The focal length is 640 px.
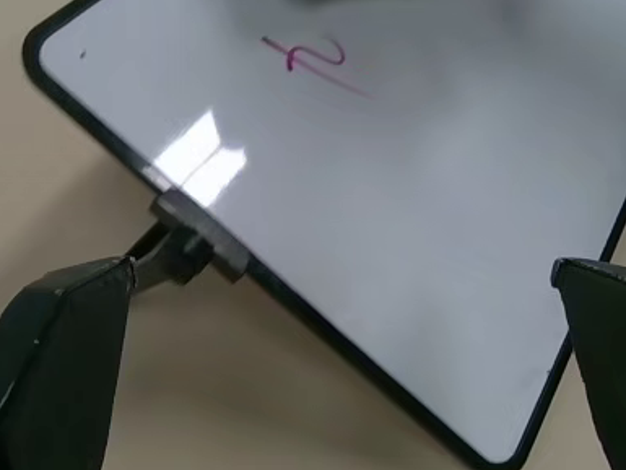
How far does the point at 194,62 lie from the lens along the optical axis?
0.20m

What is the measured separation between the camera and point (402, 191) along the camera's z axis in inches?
8.63

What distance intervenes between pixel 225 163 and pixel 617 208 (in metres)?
0.16

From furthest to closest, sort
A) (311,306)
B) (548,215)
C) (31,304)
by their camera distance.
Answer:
1. (548,215)
2. (311,306)
3. (31,304)

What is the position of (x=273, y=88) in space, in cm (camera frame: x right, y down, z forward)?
(-1.3, -4.8, 21.1)

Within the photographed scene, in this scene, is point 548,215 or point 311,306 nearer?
point 311,306

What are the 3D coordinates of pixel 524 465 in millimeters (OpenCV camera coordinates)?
(66, 72, 202)

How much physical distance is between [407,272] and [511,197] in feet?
0.19

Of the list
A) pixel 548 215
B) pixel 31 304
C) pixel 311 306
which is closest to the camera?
pixel 31 304

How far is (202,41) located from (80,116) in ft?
0.16

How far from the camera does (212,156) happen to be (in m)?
0.19

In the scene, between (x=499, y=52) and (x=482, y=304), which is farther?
(x=499, y=52)

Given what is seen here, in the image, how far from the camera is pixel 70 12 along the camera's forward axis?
188mm

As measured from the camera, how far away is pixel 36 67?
0.18 m

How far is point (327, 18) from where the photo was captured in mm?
230

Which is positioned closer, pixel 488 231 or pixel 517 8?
pixel 488 231

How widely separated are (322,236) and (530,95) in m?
0.12

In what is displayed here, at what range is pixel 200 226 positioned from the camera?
0.602ft

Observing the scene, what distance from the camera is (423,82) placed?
0.24 m

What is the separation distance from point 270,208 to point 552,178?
11.8cm

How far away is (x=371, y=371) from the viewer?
19.4 centimetres

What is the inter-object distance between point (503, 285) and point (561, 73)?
0.11 metres

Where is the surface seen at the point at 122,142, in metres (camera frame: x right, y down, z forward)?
(-0.055, -0.027, 0.184)
